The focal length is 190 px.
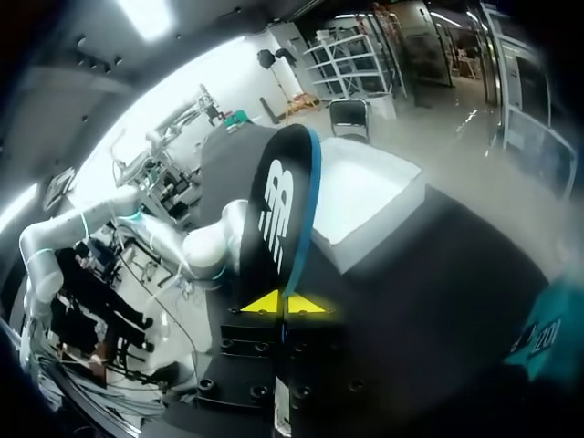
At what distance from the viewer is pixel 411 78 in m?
2.251

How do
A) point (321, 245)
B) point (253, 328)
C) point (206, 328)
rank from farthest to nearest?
1. point (206, 328)
2. point (321, 245)
3. point (253, 328)

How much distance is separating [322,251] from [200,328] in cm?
145.0

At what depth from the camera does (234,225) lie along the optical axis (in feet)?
1.484

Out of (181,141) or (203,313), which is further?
(181,141)

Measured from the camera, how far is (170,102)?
3.066 m

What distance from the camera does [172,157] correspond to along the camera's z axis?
3.648m

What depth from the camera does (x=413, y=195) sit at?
365 millimetres

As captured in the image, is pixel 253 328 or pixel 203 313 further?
pixel 203 313

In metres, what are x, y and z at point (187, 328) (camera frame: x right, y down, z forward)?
(-0.881, 0.965, 1.367)

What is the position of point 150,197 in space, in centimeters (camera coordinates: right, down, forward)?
(-143.2, -24.9, 166.0)

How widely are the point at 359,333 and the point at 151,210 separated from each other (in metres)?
2.147

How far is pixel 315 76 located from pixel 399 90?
249.8 centimetres

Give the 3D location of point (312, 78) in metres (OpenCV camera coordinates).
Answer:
(0.674, -3.632, 3.880)

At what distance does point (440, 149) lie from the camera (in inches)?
60.38

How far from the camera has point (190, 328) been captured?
1.356 metres

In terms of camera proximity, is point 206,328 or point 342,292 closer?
point 342,292

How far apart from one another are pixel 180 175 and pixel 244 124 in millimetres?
1942

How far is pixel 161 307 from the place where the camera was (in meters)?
1.710

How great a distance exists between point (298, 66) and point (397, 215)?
16.414 ft

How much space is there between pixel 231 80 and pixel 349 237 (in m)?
4.718

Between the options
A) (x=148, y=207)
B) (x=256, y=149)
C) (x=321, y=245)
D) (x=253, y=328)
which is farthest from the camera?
(x=148, y=207)

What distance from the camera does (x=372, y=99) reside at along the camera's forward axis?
2.327 m
